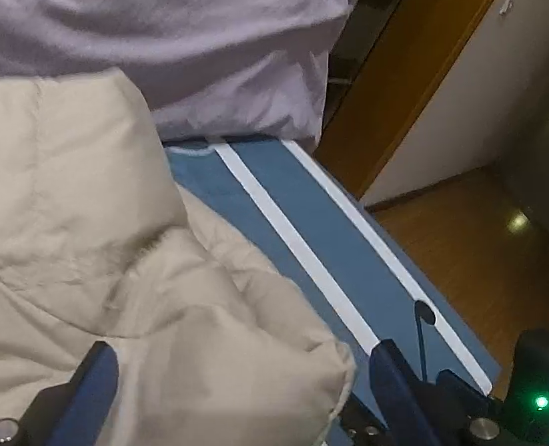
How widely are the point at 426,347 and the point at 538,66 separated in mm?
2663

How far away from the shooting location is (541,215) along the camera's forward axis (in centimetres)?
351.6

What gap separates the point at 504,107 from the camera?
7.532ft

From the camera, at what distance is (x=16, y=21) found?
0.274 meters

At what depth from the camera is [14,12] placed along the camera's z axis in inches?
10.57

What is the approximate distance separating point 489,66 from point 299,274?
1.658 m

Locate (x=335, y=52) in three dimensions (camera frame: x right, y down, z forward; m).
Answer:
(0.225, -0.615, 1.383)

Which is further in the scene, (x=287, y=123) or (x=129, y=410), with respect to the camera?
(x=287, y=123)

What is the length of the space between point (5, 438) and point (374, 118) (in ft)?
5.254

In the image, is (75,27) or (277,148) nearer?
(75,27)

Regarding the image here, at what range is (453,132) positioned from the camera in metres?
1.940

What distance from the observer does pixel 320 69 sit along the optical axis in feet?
2.165

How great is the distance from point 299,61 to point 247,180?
8.87 inches

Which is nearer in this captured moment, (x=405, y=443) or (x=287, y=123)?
(x=405, y=443)

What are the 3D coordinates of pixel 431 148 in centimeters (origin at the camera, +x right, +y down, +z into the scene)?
(77.8, -37.0, 189.8)

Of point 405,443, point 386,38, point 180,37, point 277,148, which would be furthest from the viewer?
point 386,38

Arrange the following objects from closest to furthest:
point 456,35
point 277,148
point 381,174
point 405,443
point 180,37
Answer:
point 405,443 < point 180,37 < point 277,148 < point 456,35 < point 381,174

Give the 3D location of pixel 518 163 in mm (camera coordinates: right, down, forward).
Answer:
(2468, -618, 3586)

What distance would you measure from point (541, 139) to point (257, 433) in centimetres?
430.3

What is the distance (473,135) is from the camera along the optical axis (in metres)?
2.260

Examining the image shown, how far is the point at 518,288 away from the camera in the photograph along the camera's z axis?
2.321m

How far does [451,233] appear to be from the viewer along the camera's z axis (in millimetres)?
2365

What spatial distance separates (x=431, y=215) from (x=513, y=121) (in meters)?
1.297
